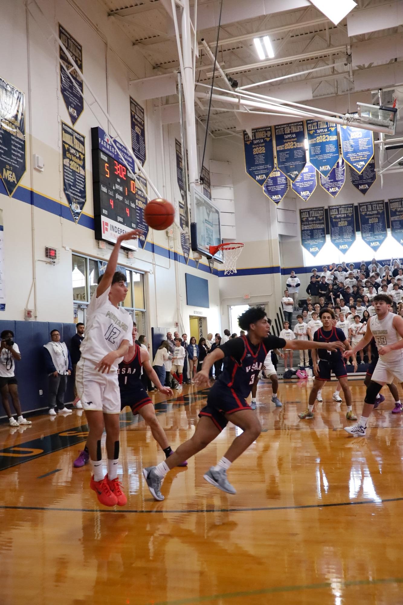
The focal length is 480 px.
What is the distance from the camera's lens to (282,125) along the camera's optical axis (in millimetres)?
16078

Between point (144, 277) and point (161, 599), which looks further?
point (144, 277)

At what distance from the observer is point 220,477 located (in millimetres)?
3703

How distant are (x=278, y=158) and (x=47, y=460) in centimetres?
1297

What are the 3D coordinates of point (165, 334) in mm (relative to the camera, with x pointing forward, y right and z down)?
(15664, -1172, 1040)

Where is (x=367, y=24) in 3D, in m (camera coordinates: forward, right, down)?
(12.41, 4.27, -7.16)

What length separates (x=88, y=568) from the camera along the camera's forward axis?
2.62 metres

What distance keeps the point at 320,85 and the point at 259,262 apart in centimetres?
782

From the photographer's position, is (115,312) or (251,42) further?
(251,42)

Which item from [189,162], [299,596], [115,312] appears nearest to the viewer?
[299,596]

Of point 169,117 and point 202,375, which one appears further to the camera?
point 169,117

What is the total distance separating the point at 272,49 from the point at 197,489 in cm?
1364

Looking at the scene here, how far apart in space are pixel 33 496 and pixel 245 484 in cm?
179

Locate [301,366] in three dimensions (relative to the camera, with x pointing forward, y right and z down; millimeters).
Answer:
(16109, 3335, 2139)

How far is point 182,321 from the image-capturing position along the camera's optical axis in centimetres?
1739

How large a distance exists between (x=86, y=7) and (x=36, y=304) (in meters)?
8.04

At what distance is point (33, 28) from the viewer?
396 inches

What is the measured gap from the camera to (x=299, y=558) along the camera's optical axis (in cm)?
263

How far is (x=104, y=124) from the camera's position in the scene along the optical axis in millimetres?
12773

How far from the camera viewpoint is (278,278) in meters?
22.3

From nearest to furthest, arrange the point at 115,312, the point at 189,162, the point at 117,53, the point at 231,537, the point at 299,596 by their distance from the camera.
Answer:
the point at 299,596
the point at 231,537
the point at 115,312
the point at 189,162
the point at 117,53

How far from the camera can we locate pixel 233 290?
2266 cm

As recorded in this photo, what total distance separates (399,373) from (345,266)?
16.9 meters
